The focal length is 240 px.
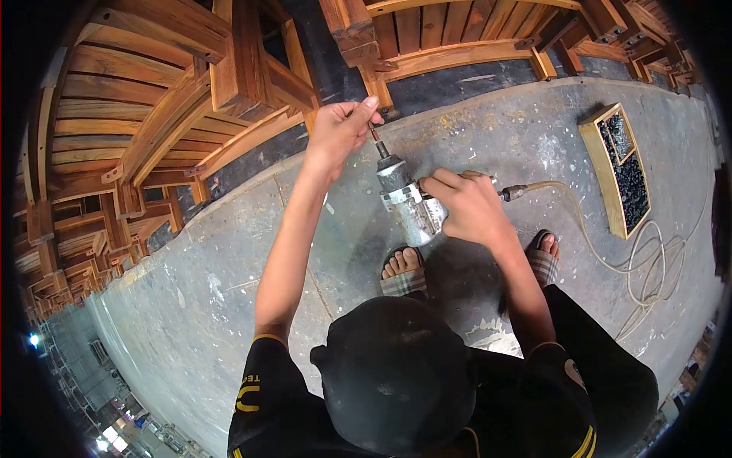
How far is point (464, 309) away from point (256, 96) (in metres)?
0.651

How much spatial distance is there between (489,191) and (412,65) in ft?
1.219

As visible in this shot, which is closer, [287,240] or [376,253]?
[287,240]

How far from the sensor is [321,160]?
0.259m

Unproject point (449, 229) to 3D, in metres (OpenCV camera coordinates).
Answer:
(0.106, 0.009, 0.311)

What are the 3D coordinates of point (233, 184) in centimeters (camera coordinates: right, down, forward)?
(-41.7, -11.5, 61.0)

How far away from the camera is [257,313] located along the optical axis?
12.02 inches

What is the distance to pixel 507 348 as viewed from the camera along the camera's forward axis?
1.878 feet

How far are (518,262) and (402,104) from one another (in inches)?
16.82

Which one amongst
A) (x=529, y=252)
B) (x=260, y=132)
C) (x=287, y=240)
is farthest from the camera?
(x=260, y=132)

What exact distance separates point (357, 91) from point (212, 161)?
1.553 feet

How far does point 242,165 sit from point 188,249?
0.443 meters

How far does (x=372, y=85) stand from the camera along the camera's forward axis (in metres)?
0.463

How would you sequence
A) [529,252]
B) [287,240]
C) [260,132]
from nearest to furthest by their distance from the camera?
[287,240] → [529,252] → [260,132]

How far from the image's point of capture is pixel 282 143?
21.99 inches

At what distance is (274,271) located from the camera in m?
0.292

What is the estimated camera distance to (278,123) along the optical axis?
52.6 centimetres

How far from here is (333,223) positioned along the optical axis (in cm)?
58.3

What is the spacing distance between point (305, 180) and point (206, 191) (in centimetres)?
57.6

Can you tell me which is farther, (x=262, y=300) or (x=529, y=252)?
(x=529, y=252)

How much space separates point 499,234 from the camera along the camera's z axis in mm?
276

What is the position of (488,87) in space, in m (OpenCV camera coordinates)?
(0.286, -0.334, 0.457)

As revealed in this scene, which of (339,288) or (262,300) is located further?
(339,288)
